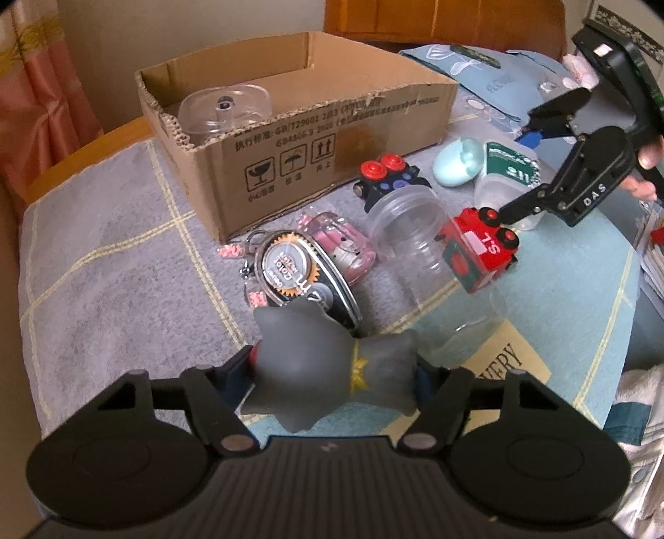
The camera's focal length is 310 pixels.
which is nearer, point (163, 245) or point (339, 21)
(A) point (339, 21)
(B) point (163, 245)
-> B
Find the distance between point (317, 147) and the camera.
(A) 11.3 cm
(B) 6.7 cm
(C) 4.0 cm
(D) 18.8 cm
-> D
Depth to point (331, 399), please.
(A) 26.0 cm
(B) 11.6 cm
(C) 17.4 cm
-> B
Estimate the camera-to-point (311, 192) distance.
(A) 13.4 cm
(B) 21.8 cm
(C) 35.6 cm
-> B
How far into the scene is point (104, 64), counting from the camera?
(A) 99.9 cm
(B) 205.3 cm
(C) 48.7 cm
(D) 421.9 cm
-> C
